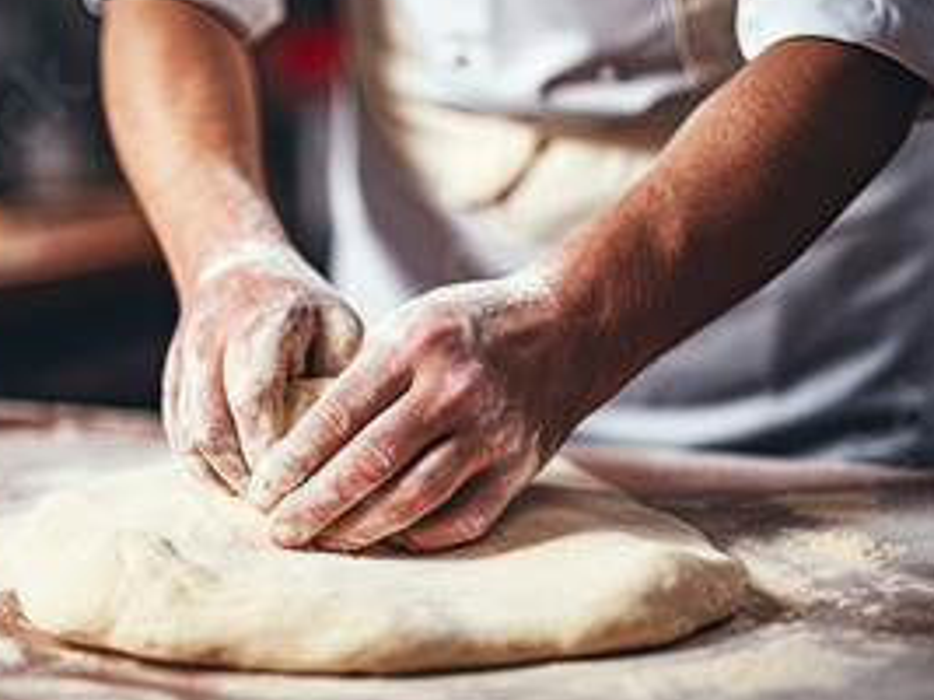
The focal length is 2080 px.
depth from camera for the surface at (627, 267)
107.4 cm

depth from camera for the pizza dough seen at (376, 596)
95.7 cm

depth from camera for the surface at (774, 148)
110.0 cm

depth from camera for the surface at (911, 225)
140.5 cm

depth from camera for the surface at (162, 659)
94.6 cm

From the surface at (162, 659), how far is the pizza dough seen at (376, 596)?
10.1 cm

